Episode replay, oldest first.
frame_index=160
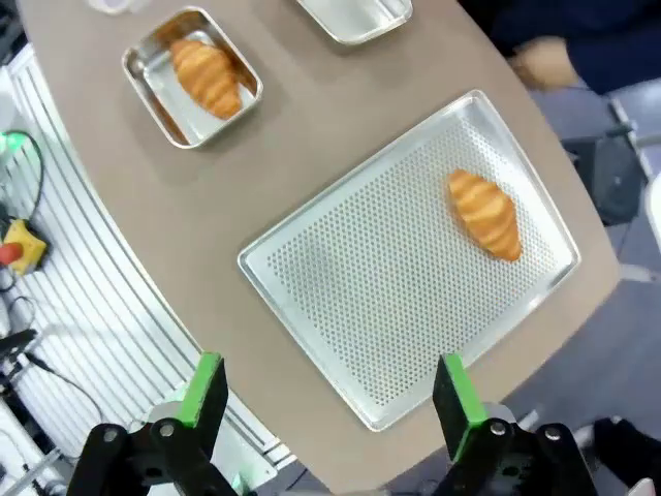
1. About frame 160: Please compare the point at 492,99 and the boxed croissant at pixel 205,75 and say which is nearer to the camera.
the boxed croissant at pixel 205,75
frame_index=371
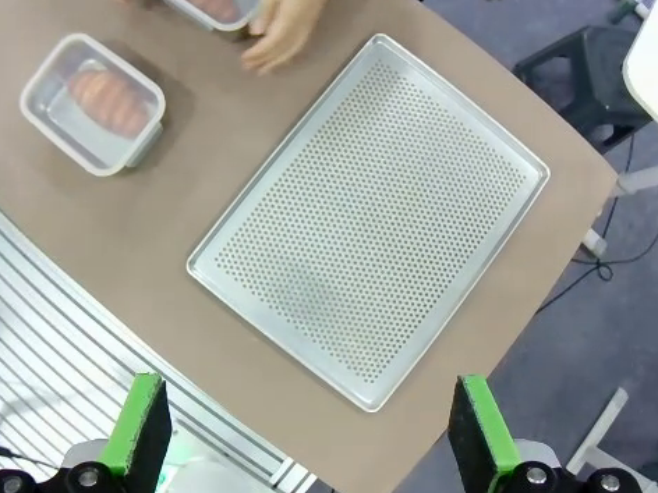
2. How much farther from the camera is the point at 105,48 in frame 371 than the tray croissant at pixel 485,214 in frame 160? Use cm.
13.5 cm
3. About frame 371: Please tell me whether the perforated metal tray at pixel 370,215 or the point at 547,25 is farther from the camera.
the point at 547,25
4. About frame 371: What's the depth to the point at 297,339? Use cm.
62.5 cm
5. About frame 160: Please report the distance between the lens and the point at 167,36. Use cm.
41.1 cm
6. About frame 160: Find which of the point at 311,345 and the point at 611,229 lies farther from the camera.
the point at 611,229
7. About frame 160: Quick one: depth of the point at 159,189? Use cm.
45.3 cm
